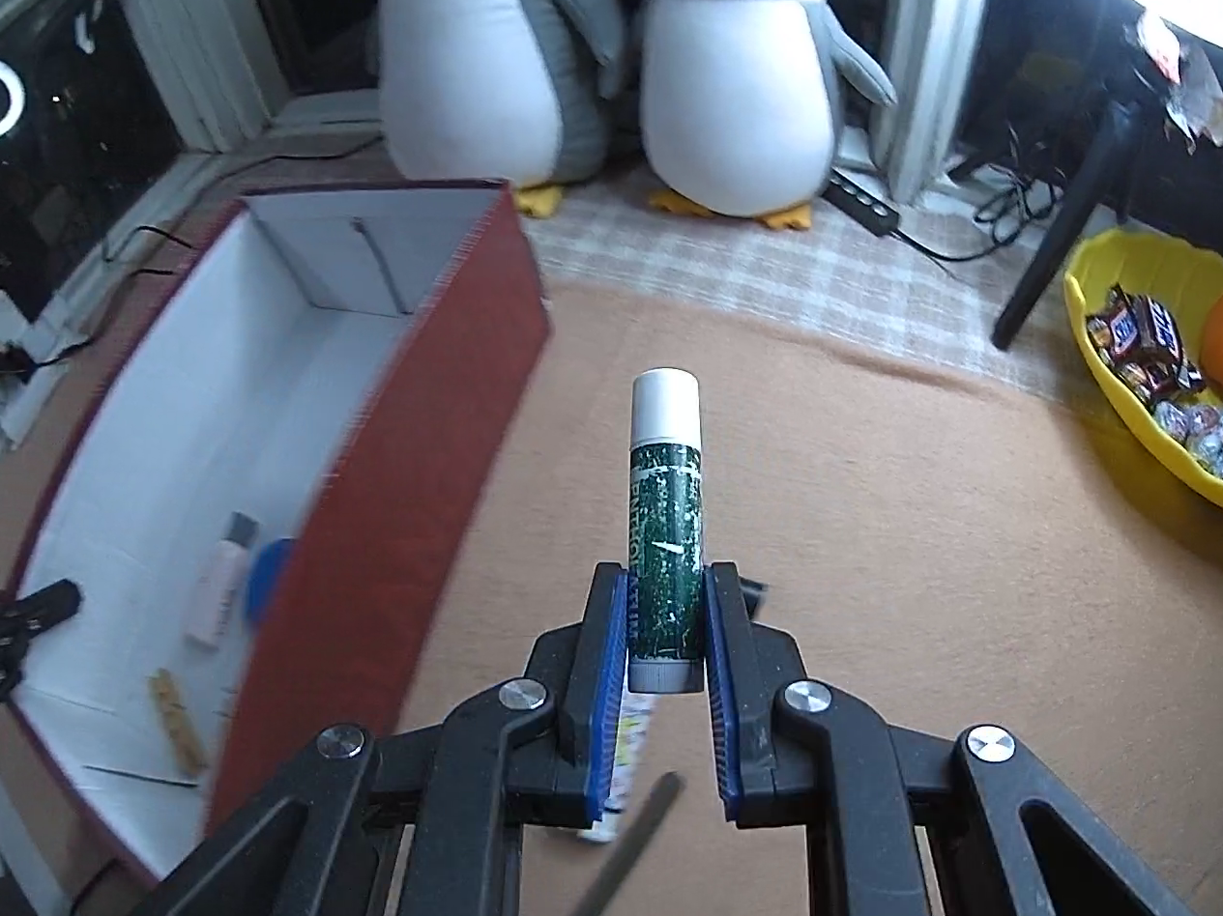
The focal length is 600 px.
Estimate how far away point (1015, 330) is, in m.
0.299
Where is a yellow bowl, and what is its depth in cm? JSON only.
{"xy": [1157, 263], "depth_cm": 29.3}
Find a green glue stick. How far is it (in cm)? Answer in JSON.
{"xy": [663, 420], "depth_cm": 13.1}
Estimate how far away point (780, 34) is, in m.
0.264
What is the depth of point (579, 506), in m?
0.267
